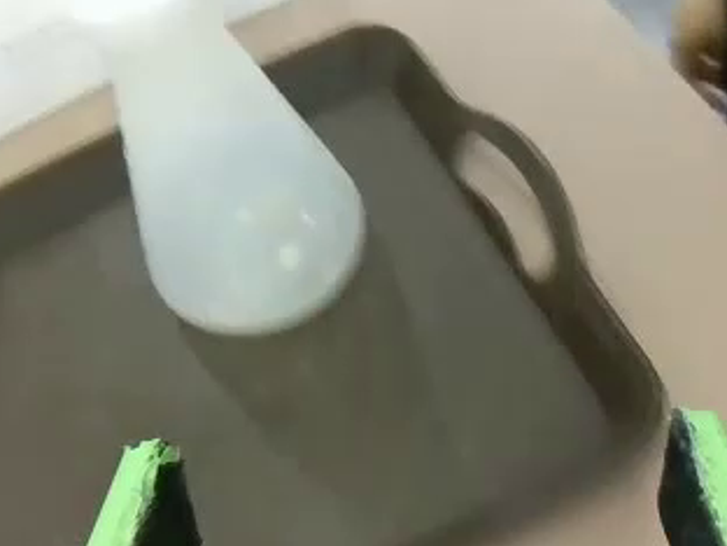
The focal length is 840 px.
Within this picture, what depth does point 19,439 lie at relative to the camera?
0.38 meters

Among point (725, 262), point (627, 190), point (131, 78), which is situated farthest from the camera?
point (627, 190)

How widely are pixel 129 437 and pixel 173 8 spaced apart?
196mm

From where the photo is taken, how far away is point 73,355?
394 mm

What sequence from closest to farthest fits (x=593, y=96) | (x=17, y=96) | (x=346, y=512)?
(x=346, y=512) < (x=593, y=96) < (x=17, y=96)

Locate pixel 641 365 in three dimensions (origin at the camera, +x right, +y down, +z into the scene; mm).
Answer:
(106, 36, 311)

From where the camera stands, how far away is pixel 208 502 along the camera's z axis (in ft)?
1.12

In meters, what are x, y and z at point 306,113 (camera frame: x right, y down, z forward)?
(-0.031, -0.085, 0.447)

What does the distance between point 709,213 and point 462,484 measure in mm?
173

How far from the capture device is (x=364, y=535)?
12.67 inches

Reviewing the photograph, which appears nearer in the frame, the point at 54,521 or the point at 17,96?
the point at 54,521

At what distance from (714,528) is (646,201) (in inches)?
11.97

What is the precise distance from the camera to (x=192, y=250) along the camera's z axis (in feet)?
1.12

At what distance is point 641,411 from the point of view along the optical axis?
1.017 feet

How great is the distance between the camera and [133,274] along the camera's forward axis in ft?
1.36

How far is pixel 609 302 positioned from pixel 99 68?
0.34 meters

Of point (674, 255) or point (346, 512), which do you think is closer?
point (346, 512)

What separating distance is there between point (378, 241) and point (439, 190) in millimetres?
40

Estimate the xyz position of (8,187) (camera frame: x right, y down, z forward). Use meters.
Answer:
(-0.193, -0.045, 0.429)

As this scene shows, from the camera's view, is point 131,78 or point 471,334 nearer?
point 131,78

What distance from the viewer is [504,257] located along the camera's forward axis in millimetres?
378

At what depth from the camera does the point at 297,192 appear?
1.104 feet

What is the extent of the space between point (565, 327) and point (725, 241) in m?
0.09
